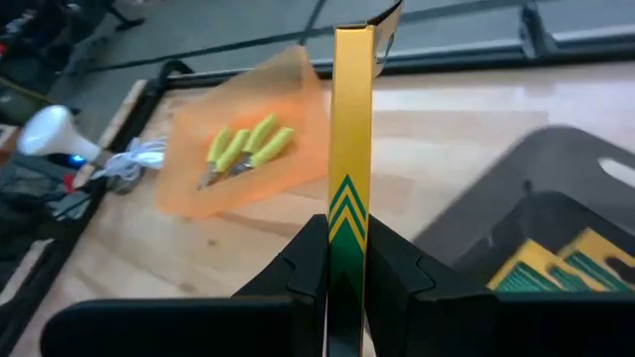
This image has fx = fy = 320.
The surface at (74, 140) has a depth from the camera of 22 in.
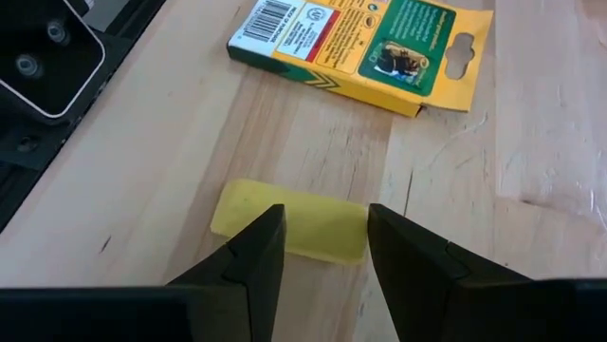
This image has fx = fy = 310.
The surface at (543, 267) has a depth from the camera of 5 in.
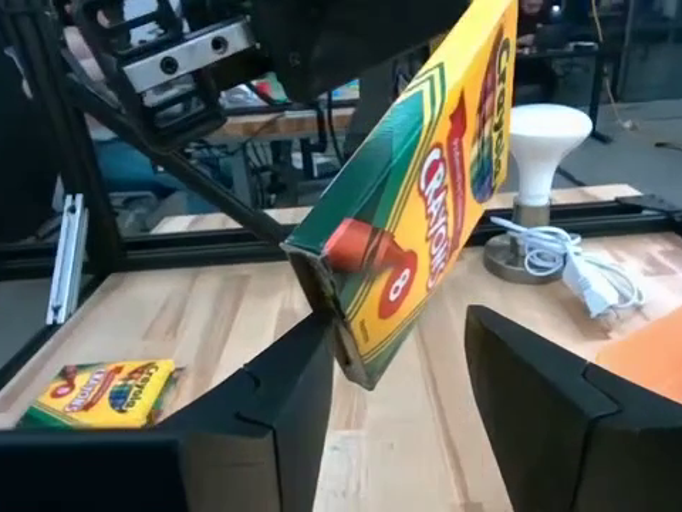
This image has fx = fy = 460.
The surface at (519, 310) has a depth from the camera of 18 in.
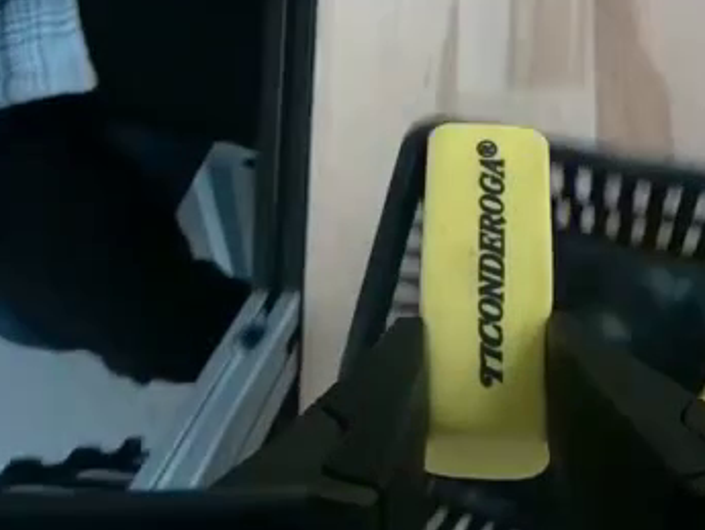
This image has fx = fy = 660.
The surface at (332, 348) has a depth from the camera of 9 in.
